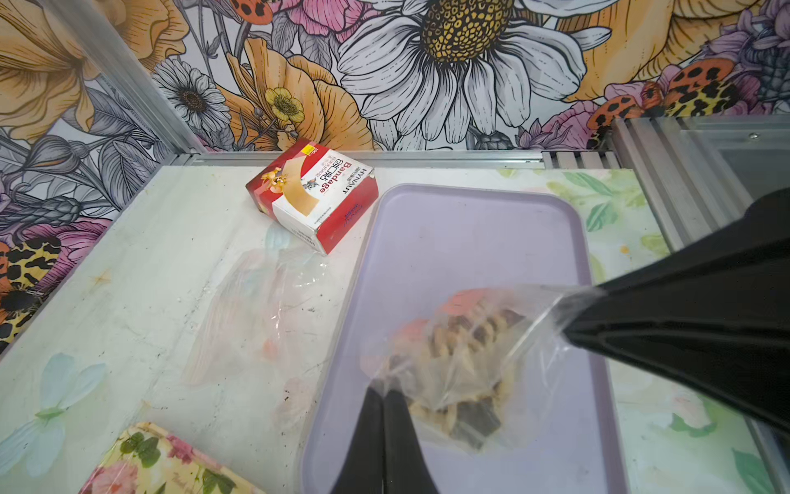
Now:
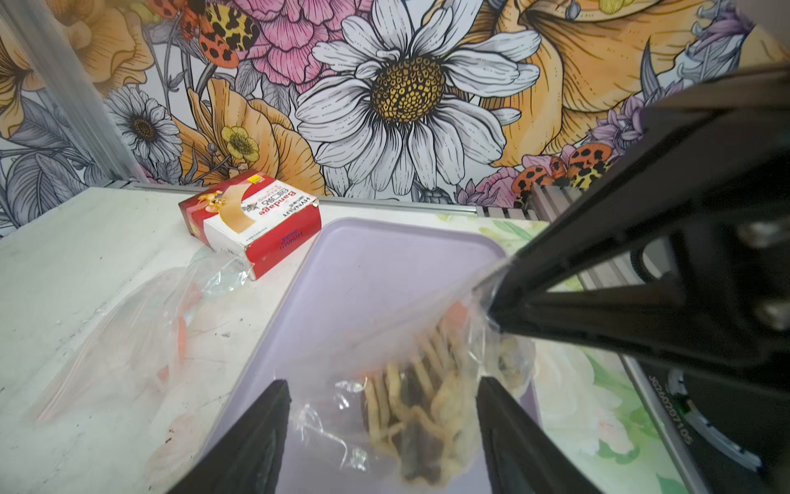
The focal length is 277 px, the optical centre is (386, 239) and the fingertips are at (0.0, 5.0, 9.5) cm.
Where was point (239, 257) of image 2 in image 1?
[310, 239]
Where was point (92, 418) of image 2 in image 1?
[227, 379]
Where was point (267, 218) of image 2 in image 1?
[329, 196]
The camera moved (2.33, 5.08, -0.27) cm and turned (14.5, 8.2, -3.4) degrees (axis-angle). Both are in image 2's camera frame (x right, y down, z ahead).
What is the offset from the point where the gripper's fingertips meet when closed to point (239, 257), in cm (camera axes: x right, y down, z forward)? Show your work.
Match in image 1: (310, 239)
Lens distortion: small
Without the rotation = (310, 239) rotated by (-14.5, -8.2, 3.4) degrees = (260, 306)
Shift in y = 306 - 257 = 49 px
Pixels from centre = 306 - 239 = 67 px
Depth = (focal length * move down - pixels from centre * move ahead) / shift = (277 * 5.08 - 67 * (-0.27)) / 49 = (1407.16 - (-18.09)) / 49 = 1425.25 / 49 = 29.1 cm
Right of the camera = (x - centre x) * depth / focal length = (239 - 386) * 29.1 / 277 = -15.4 cm
Down from the camera = (y - centre y) * depth / focal length = (257 - 239) * 29.1 / 277 = 1.9 cm
From the fingertips = (right, down, depth) - fingertips = (-15.4, 1.9, 29.1) - (0.0, 5.0, 9.5) = (-15.4, -3.1, 19.6) cm
Between the fingers? no
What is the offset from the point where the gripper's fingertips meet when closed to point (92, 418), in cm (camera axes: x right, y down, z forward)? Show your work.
Match in image 1: (227, 379)
Lens distortion: small
Without the rotation = (227, 379) rotated by (-14.5, -8.2, 3.4) degrees = (115, 493)
Shift in y = 493 - 418 = 75 px
Pixels from centre = 493 - 239 = 254 px
Depth = (focal length * move down - pixels from centre * move ahead) / shift = (277 * 5.08 - 254 * (-0.27)) / 75 = (1407.16 - (-68.58)) / 75 = 1475.74 / 75 = 19.7 cm
Right of the camera ~ -20.9 cm
Down from the camera ~ 12.0 cm
From the fingertips = (right, down, depth) - fingertips = (-20.9, 12.0, 19.7) - (0.0, 5.0, 9.5) = (-20.9, 7.0, 10.2) cm
Between the fingers? no
